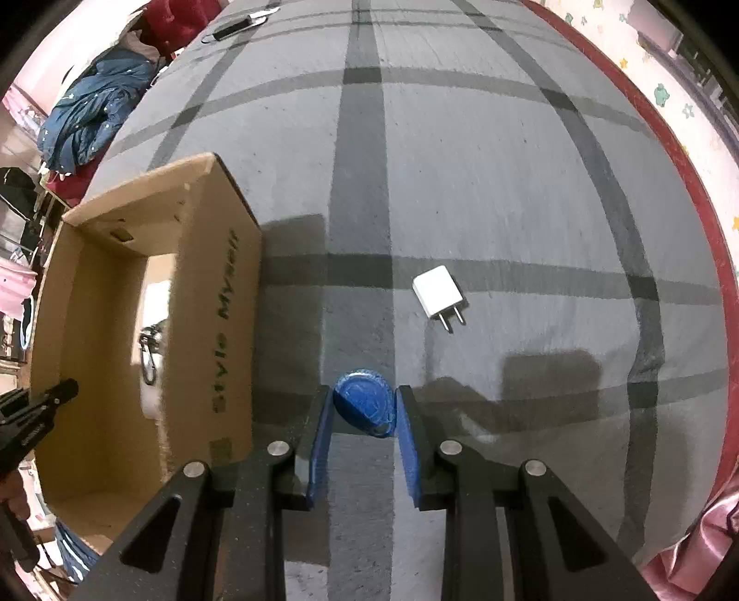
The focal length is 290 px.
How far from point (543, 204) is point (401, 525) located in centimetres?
32.0

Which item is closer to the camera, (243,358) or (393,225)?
(243,358)

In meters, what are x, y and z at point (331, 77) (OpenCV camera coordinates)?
(-0.047, -0.348, 0.294)

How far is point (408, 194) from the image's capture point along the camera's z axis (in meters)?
0.240

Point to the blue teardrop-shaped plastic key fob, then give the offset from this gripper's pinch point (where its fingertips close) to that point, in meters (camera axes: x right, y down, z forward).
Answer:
(365, 408), offset (-0.001, 0.000, -0.012)

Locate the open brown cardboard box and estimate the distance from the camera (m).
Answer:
(208, 296), 0.160 m

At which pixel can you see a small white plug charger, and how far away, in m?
(438,292), 0.205 m

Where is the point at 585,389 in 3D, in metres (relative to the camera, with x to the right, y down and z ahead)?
(0.194, 0.060, 0.190)

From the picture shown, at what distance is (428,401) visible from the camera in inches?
8.13

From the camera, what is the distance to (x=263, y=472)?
0.205 feet

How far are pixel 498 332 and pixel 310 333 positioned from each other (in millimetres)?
150

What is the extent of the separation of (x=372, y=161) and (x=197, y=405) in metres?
0.259

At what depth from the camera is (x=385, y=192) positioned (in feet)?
0.795

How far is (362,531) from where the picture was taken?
0.604 feet

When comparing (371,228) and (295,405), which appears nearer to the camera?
(295,405)

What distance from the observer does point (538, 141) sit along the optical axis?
0.793ft

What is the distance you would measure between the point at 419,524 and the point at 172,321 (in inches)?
8.80

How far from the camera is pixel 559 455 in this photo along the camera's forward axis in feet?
0.600

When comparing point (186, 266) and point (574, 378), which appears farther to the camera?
point (574, 378)

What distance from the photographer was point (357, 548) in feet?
0.589
